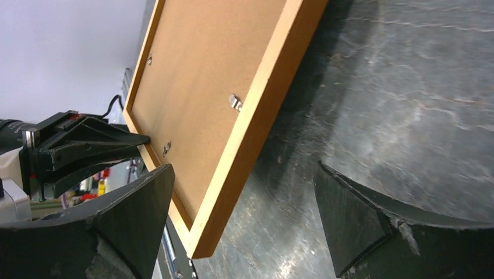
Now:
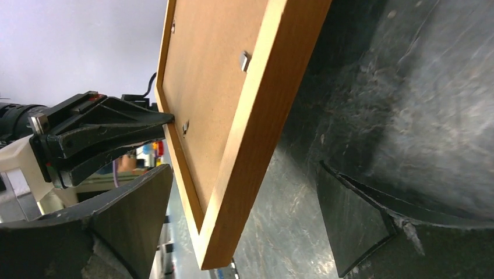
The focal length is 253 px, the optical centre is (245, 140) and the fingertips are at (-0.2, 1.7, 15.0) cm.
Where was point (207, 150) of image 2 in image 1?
[194, 165]
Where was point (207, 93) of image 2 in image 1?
[194, 121]
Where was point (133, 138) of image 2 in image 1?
[113, 156]
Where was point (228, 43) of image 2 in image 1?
[217, 85]
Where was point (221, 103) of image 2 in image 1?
[209, 129]
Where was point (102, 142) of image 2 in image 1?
[85, 157]
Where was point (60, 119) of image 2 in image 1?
[47, 135]
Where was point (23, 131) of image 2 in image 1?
[5, 144]
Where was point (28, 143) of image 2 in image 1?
[17, 156]
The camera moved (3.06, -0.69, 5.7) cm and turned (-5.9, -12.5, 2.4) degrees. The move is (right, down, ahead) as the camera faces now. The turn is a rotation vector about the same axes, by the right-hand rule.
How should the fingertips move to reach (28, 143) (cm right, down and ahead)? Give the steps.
Match in image 1: (17, 156)
Lens distortion: small
With the camera's turn undone = (17, 156) rotated by (5.9, 12.5, -2.4) degrees = (102, 136)
Parallax in x = 102 - 28 = 74 px
Pixels from centre = 102 - 245 = -143 px
Depth = (focal length · move right - pixels from centre · move ahead) / parallax = (253 · 3.06 - (-143) · 5.7) / 74 = (774.18 - (-815.1)) / 74 = 1589.28 / 74 = 21.5 cm
Right of the camera ≈ -18.7 cm
Down from the camera ≈ 0.3 cm
Offset = (right, down, depth) - fingertips = (-18.7, 0.3, 21.5) - (-0.2, 1.7, 15.0) = (-18.5, -1.4, 6.5) cm
Between the fingers? no
